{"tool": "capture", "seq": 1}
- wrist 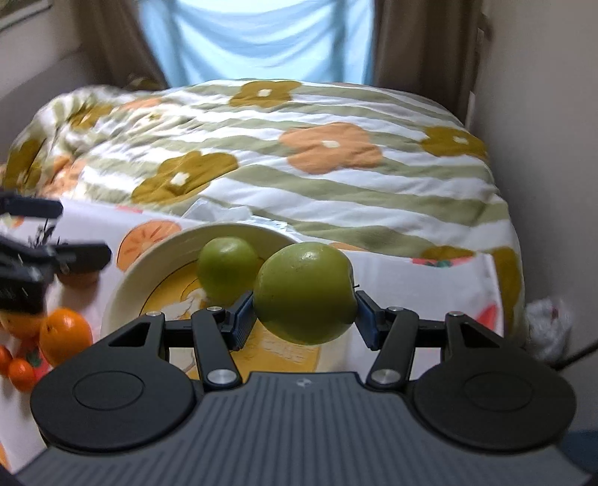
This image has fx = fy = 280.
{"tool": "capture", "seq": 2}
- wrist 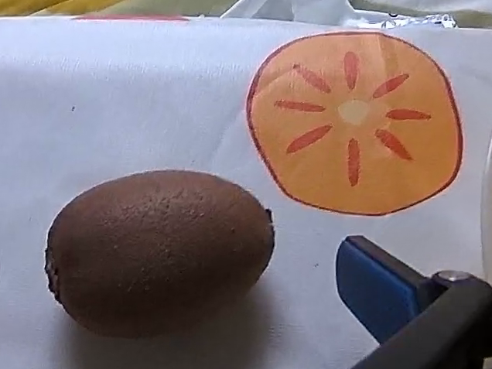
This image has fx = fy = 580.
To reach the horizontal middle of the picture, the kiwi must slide right.
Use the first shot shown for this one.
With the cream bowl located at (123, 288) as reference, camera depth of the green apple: closer.
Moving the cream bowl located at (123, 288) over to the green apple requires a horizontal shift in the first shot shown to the right.
